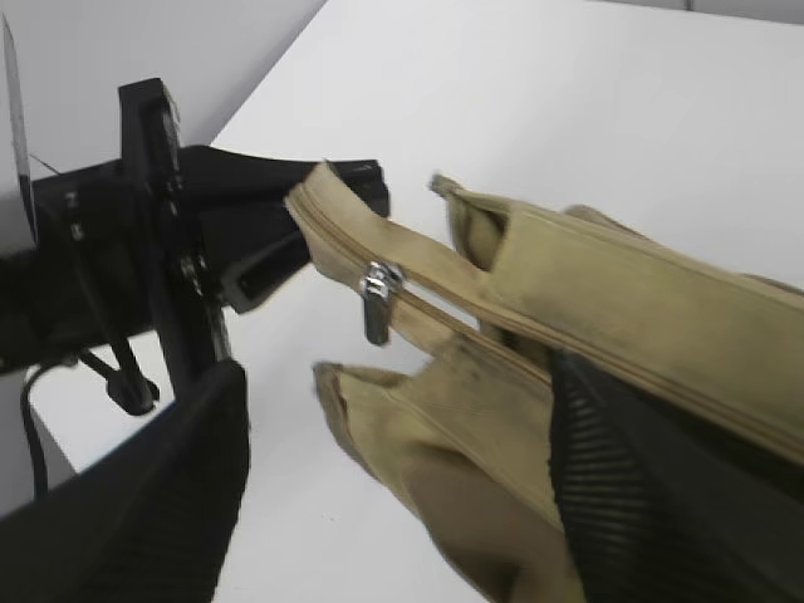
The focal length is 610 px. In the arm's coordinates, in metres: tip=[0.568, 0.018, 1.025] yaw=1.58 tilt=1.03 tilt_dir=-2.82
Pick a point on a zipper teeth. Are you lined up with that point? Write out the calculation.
Zipper teeth: at (511, 325)
Spot straight below the gripper: (617, 552)
Gap right in the picture ~ 0.003 m
Gap up in the picture ~ 0.054 m
Picture right, in the arm's axes = (cos(yaw), sin(yaw)) = (cos(1.58), sin(1.58)) = (-0.009, 1.000)
Picture up, in the arm's axes = (-sin(yaw), cos(yaw)) = (-1.000, -0.009)
Move = gap right * picture right + gap up * picture up = 0.003 * (-0.009, 1.000) + 0.054 * (-1.000, -0.009) = (-0.054, 0.003) m
Target = tip + move = (0.568, 0.018) + (-0.054, 0.003) = (0.514, 0.021) m
Distance to move = sqrt((-0.054)**2 + 0.003**2) = 0.054 m
Lined up (within 0.02 m)? 0.054 >= 0.02, so no
